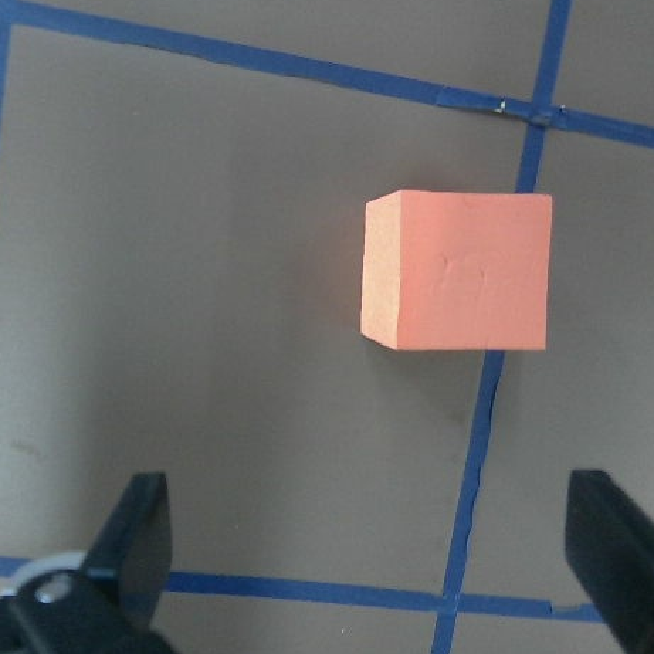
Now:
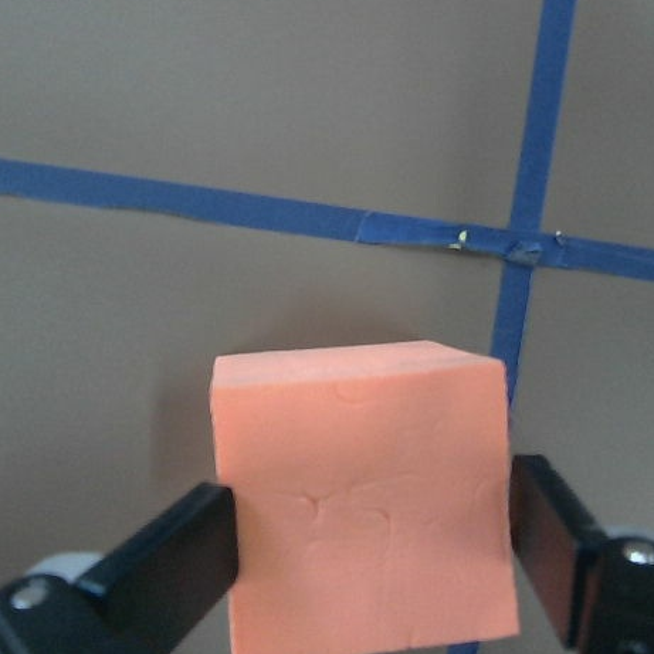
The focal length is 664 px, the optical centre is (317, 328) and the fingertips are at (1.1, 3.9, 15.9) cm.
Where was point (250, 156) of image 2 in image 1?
[373, 46]
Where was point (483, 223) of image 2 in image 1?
[515, 97]
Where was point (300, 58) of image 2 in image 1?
out of view
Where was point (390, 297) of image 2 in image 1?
[456, 142]
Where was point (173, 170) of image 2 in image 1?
[326, 54]
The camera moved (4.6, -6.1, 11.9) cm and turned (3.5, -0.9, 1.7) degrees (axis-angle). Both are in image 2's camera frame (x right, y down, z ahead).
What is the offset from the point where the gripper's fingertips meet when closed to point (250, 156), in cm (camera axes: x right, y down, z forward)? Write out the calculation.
Same point in image 1: (373, 46)
Lens distortion: small
With the camera's turn undone = (373, 46) rotated by (-3.5, 0.9, -1.7) degrees = (374, 91)
Disparity in x = 374 − 250 = 124 px
Pixels from centre = 374 − 317 = 57 px
Depth = (focal length × move right − pixels from centre × move ahead) / disparity = (664 × 4.6 − 57 × 11.9) / 124 = (3054.4 − 678.3) / 124 = 2376.1 / 124 = 19.2 cm
Right of the camera = (x − centre x) × depth / focal length = (250 − 317) × 19.2 / 664 = -1.9 cm
Down from the camera = (y − centre y) × depth / focal length = (156 − 328) × 19.2 / 664 = -5.0 cm
From the fingertips = (right, down, depth) − fingertips = (-1.9, -5.0, 19.2) − (1.1, 3.9, 15.9) = (-3.0, -8.9, 3.3) cm
Would the fingertips close on that exact spot? no
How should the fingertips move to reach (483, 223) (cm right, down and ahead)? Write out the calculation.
Same point in image 1: (515, 97)
Lens distortion: small
With the camera's turn undone = (515, 97) rotated by (-3.5, 0.9, -1.7) degrees = (516, 135)
Disparity in y = 135 − 223 = -88 px
Pixels from centre = 135 − 328 = -193 px
Depth = (focal length × move down − pixels from centre × move ahead) / disparity = (664 × (-6.1) − (-193) × 11.9) / (-88) = (-4050.4 − (-2296.7)) / (-88) = -1753.7 / (-88) = 19.9 cm
Right of the camera = (x − centre x) × depth / focal length = (483 − 317) × 19.9 / 664 = 5.0 cm
Down from the camera = (y − centre y) × depth / focal length = (223 − 328) × 19.9 / 664 = -3.1 cm
From the fingertips = (right, down, depth) − fingertips = (5.0, -3.1, 19.9) − (1.1, 3.9, 15.9) = (3.9, -7.0, 4.0) cm
Would the fingertips close on that exact spot? no
